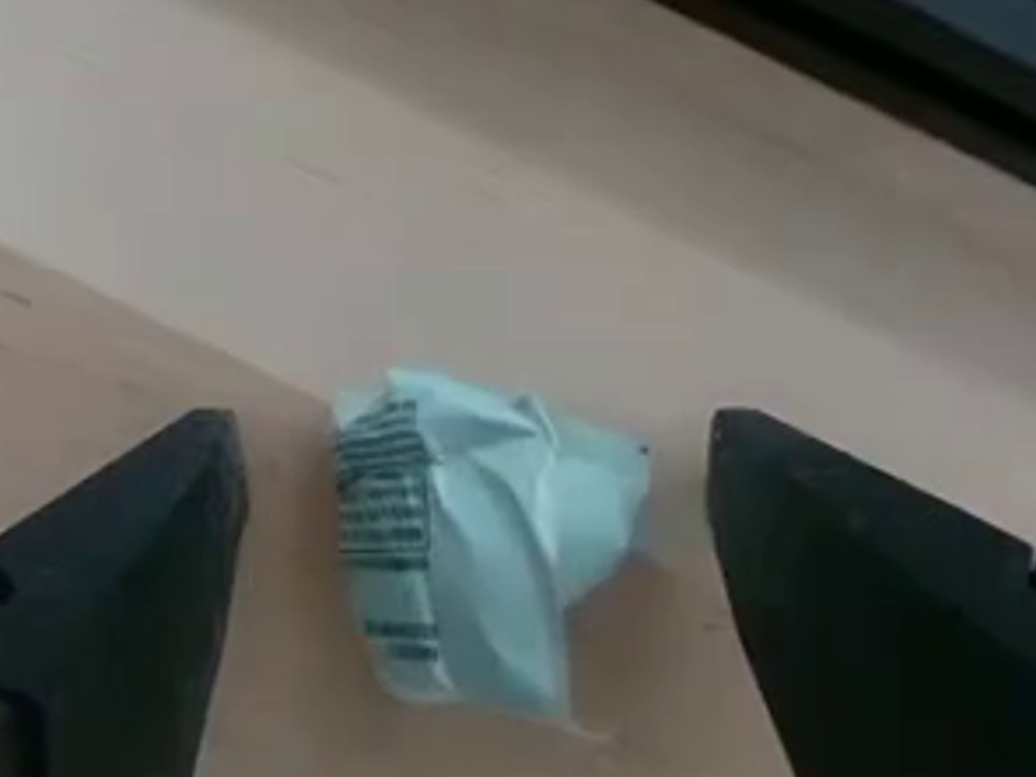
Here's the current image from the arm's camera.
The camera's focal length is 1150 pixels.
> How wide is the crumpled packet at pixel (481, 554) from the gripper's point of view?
about 2.1 cm
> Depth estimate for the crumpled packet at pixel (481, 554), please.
about 8.1 cm
